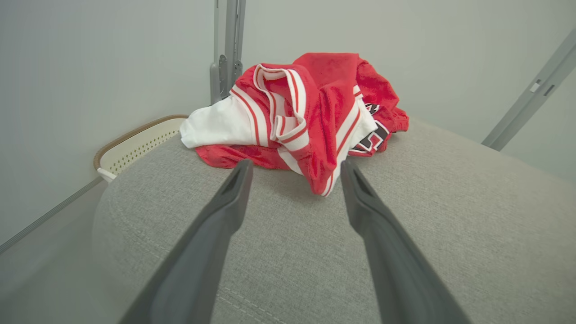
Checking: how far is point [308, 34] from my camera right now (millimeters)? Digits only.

776

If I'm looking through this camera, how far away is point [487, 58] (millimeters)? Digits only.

619

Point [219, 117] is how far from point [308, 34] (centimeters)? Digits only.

65.7

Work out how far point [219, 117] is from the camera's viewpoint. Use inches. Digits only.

10.6

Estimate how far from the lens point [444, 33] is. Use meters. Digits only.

0.631

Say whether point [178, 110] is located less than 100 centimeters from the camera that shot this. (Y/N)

Y

